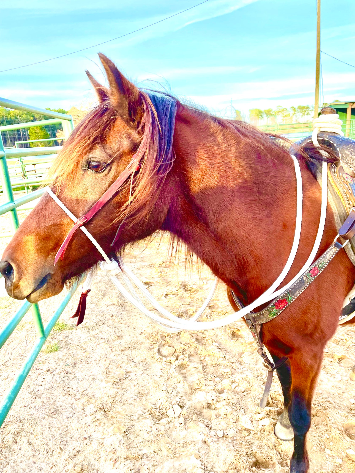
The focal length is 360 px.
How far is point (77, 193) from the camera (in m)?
0.918
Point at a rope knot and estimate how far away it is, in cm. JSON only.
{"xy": [328, 123], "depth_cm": 111.5}
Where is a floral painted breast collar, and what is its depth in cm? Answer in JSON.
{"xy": [279, 308], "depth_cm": 99.2}
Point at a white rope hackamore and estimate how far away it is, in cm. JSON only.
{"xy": [193, 323], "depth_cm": 113.1}
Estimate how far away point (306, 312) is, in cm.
99.4
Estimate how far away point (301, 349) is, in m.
1.030
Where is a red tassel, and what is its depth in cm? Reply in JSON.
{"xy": [81, 308], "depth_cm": 114.7}
